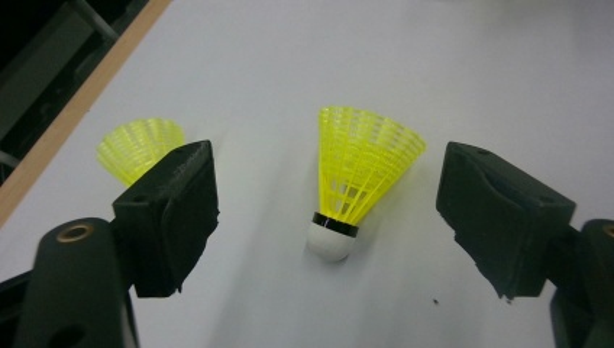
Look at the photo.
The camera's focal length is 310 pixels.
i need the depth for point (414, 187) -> 19.2 cm from the camera.
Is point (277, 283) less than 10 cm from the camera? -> no
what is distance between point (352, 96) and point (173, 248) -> Just about 19.8 cm.
